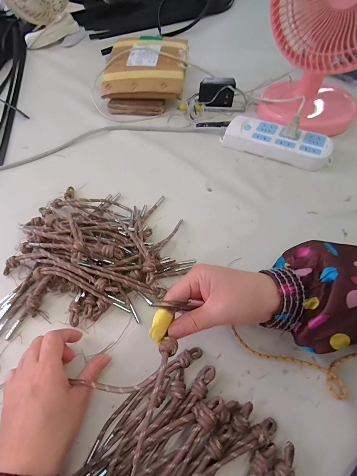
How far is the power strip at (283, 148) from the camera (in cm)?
44.5
